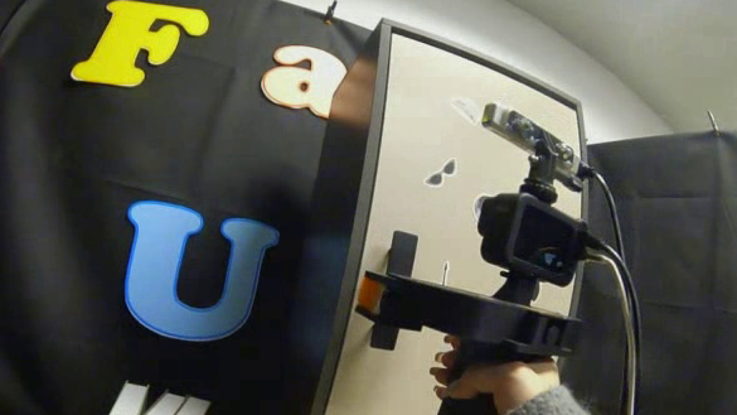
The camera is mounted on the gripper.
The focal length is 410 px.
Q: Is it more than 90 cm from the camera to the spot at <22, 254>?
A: no
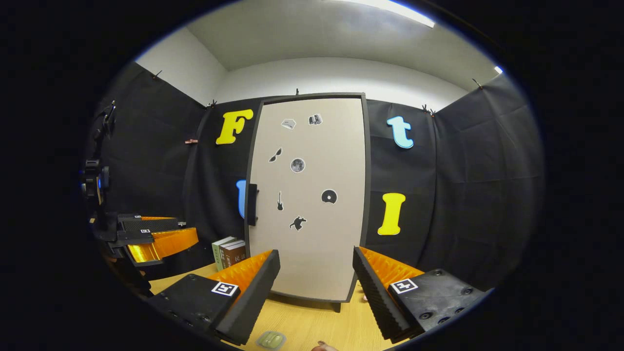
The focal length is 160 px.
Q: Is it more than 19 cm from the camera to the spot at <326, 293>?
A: yes
